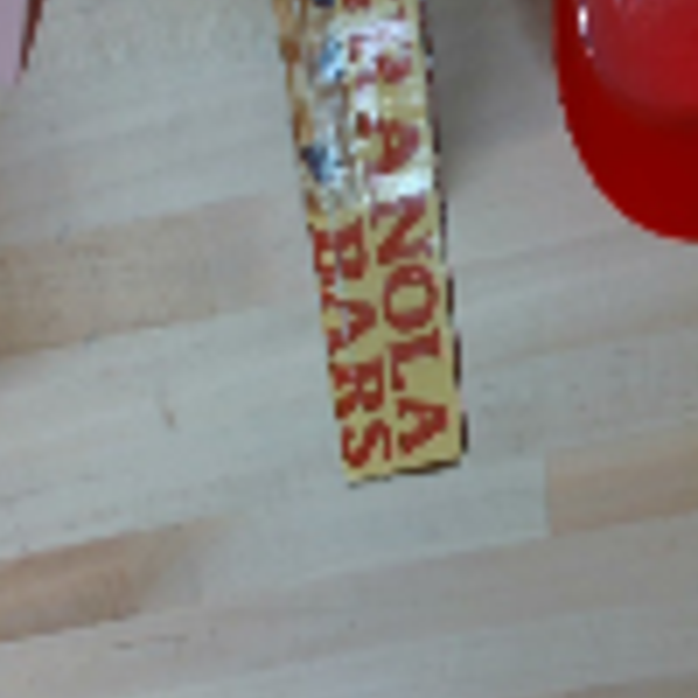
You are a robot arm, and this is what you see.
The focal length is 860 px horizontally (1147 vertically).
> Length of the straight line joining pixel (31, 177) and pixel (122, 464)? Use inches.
3.9
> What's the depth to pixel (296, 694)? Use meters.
0.425
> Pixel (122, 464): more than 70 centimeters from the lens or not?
no
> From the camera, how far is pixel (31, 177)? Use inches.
13.4
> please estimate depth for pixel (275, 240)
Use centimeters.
34.7
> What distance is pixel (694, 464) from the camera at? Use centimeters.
37.7
